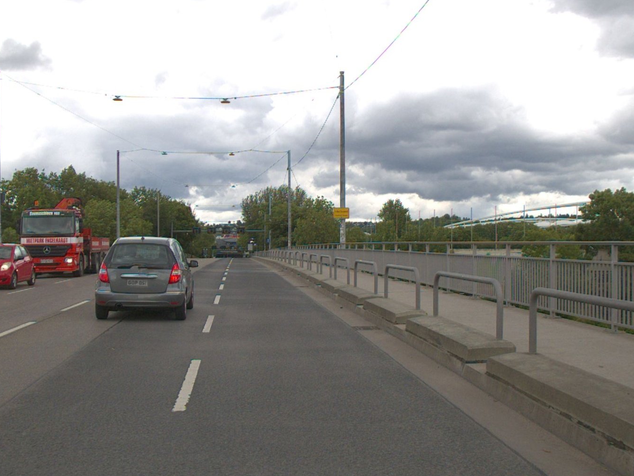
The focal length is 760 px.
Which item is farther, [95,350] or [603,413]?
[95,350]

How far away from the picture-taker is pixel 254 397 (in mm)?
7813

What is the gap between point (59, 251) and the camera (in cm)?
3334

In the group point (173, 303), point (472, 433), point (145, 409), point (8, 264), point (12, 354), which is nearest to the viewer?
point (472, 433)

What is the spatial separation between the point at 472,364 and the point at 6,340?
23.2 feet

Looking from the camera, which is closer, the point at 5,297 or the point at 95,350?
the point at 95,350

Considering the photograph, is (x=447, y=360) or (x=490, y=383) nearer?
(x=490, y=383)

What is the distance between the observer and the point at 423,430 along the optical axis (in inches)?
257

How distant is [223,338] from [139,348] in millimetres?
1683

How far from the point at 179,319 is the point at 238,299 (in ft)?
24.0

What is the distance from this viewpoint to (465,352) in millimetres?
9308

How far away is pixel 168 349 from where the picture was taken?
11000 mm

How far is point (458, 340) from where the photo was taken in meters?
9.81

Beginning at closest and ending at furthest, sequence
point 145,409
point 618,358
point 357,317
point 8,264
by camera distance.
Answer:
1. point 145,409
2. point 618,358
3. point 357,317
4. point 8,264

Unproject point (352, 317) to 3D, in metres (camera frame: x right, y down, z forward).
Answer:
(0.76, 1.63, 16.55)

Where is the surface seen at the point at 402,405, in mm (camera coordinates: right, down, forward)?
(855, 1590, 7648)

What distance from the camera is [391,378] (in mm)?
9096

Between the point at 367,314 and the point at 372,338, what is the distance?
9.99 feet

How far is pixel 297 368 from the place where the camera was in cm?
966

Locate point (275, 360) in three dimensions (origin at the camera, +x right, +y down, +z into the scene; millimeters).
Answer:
(-565, 1571, 10229)

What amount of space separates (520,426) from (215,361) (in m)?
4.44

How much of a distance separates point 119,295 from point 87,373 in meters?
4.87

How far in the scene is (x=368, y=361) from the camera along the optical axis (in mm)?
10367
